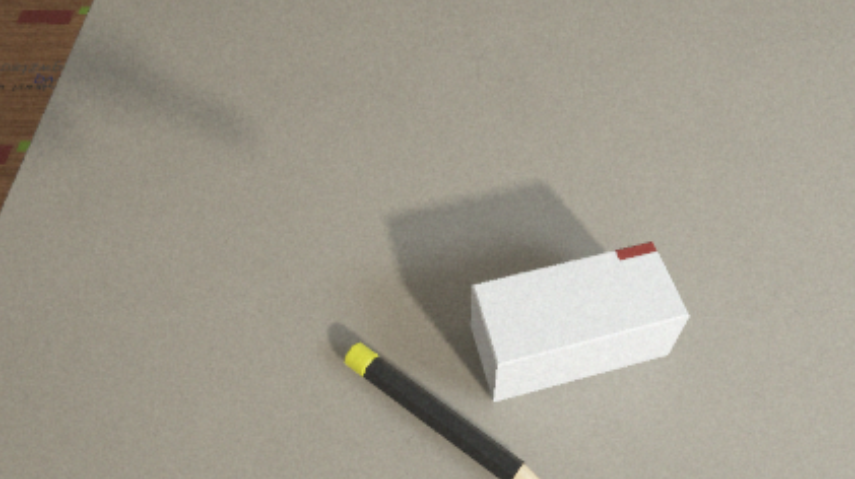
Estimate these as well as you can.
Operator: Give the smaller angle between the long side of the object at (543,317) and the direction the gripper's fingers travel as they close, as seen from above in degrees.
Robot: 15
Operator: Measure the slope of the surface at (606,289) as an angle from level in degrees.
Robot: 0
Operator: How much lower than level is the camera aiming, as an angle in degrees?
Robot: 58
